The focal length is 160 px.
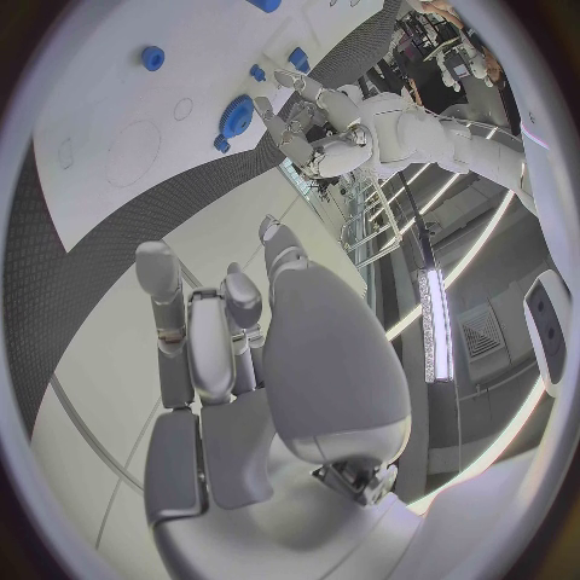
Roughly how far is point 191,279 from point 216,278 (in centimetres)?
14.2

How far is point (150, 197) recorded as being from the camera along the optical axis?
0.17 metres

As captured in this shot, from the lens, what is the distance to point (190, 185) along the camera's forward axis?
24.8 cm

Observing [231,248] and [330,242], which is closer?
[231,248]

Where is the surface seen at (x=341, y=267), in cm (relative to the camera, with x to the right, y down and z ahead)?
(45.8, -14.1, 125.7)

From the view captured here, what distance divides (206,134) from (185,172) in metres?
0.06

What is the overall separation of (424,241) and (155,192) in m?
0.89

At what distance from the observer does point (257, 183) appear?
95.3 cm

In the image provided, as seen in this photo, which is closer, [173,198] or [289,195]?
[173,198]

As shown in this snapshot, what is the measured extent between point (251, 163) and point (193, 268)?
58.8cm

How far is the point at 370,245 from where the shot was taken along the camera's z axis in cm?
280.7

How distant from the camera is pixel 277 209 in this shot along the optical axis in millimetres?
1021

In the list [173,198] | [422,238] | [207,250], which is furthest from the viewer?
[207,250]

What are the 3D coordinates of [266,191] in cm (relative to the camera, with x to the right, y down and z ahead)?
(-11.6, -51.1, 98.3)

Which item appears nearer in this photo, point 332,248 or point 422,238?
point 422,238

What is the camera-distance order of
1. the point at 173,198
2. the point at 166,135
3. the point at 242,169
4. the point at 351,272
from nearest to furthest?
the point at 166,135, the point at 173,198, the point at 242,169, the point at 351,272

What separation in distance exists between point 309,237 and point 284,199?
27.6 centimetres

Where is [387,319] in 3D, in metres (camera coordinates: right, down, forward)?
(1.612, 0.377, 2.237)

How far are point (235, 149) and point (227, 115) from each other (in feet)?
0.38

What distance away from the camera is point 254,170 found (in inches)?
19.66

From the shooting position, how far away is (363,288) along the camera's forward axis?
1.36 meters

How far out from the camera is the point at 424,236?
1.801ft

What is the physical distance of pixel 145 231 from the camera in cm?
21.1
